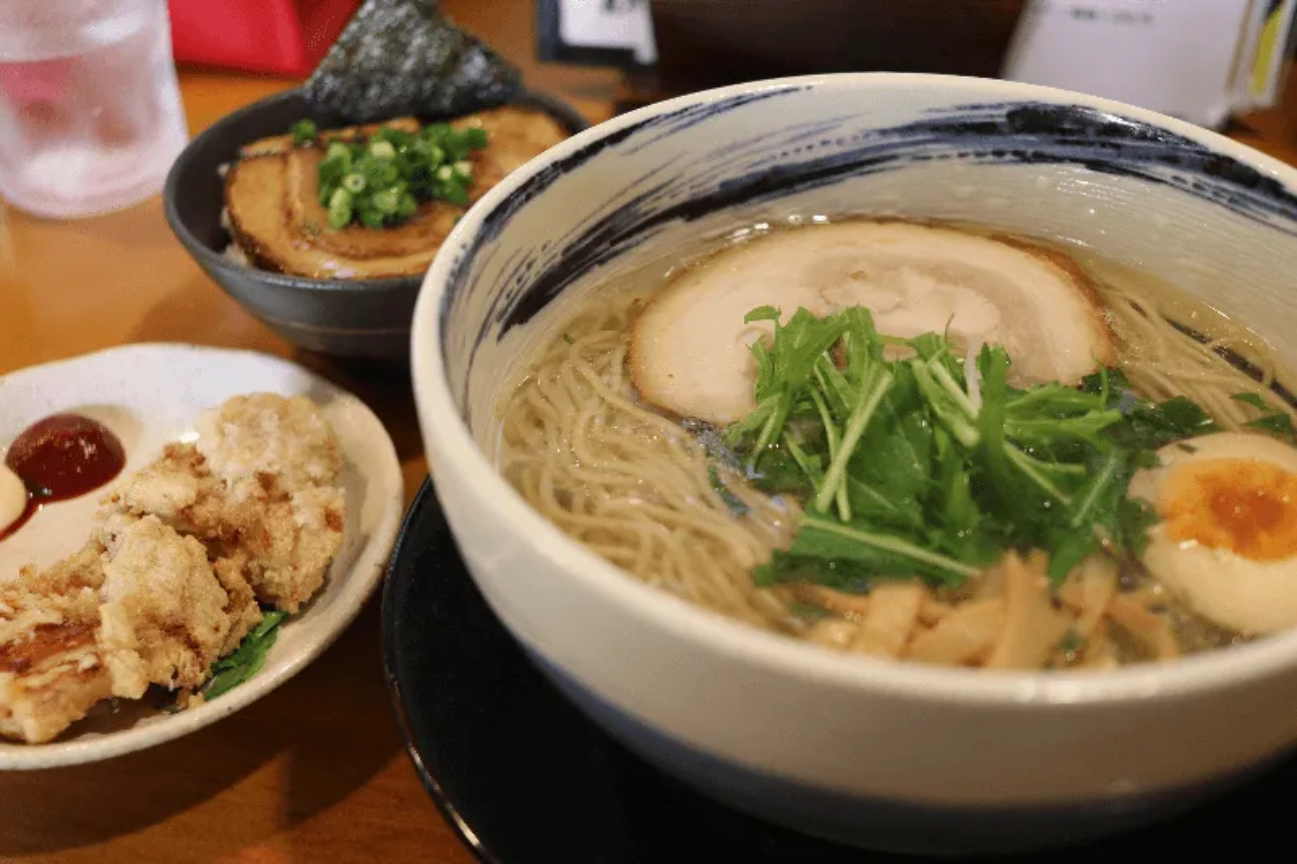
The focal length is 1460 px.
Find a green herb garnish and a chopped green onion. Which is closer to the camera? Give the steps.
Green herb garnish: pixel (939, 453), depth ≈ 26.3 cm
Chopped green onion: pixel (394, 172), depth ≈ 43.1 cm
Comparison: 26.3 < 43.1
Closer to the camera: green herb garnish
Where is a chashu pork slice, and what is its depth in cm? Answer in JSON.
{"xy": [874, 281], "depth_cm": 32.2}
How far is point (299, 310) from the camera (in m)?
0.375
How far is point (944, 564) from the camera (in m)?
0.253
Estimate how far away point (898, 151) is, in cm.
31.6
